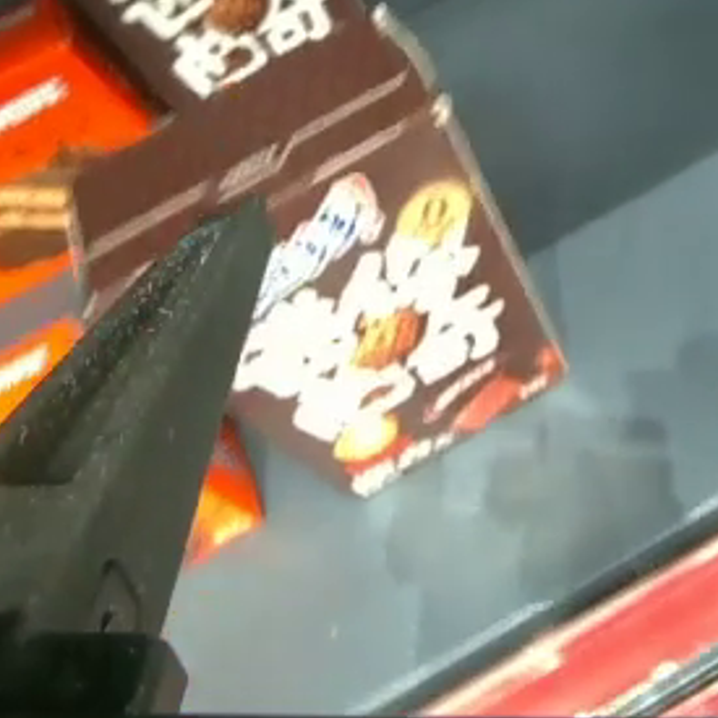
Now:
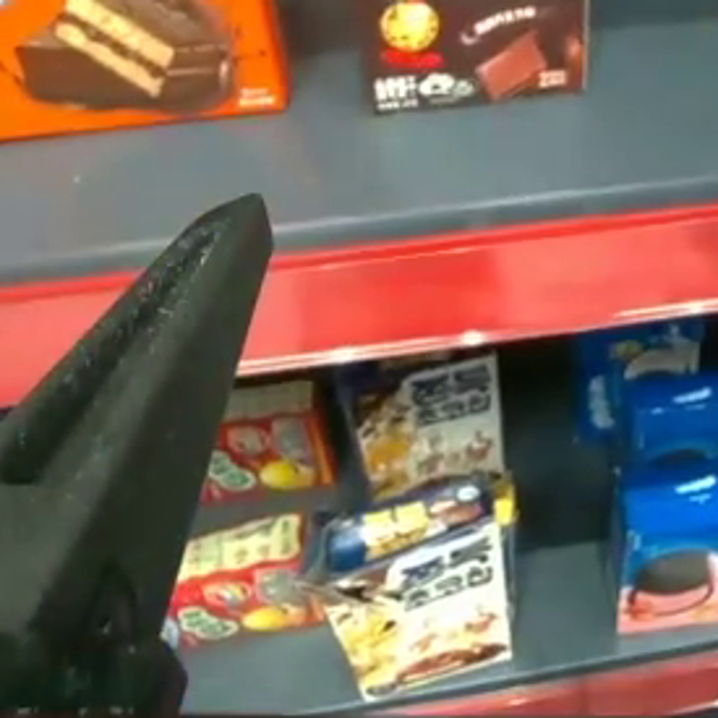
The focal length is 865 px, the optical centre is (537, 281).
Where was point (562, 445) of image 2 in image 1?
hidden
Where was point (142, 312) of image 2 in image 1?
on the gripper
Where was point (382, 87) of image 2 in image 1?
[358, 484]
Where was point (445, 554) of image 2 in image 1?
hidden
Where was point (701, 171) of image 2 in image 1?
out of view
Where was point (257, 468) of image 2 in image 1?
hidden
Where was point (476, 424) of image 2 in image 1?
hidden
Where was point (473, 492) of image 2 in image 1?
hidden
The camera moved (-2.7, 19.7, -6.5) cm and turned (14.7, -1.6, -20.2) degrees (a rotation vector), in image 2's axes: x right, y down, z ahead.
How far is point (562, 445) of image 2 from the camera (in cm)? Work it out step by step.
Match in image 1: hidden, so can't triangulate
Estimated depth ~ 74.7 cm
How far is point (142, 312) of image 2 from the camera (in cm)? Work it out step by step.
Match in image 1: it moves with the camera, so can't triangulate
Estimated depth ~ 9.2 cm
